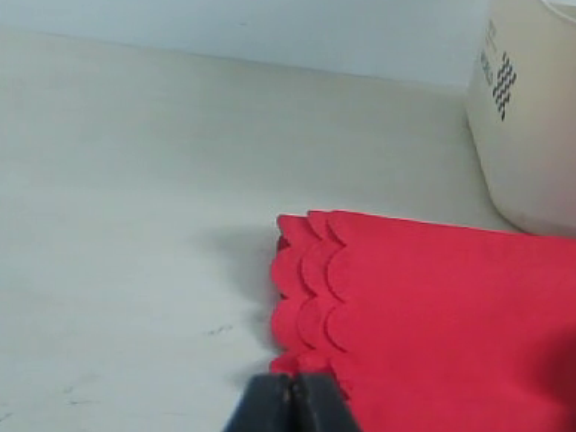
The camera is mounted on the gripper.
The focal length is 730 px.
**In this image, which is closer: the point at <171, 5> or the point at <539, 189>?**
the point at <539, 189>

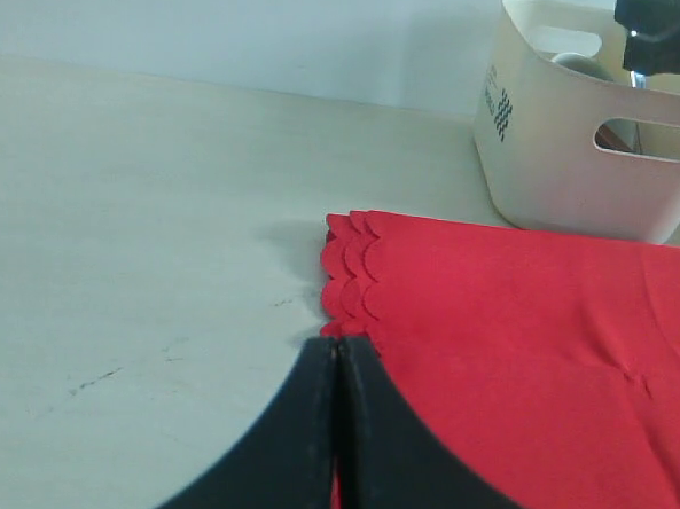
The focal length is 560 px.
**In this image, which is closer: the point at <64, 93> or the point at <653, 428>?**
the point at <653, 428>

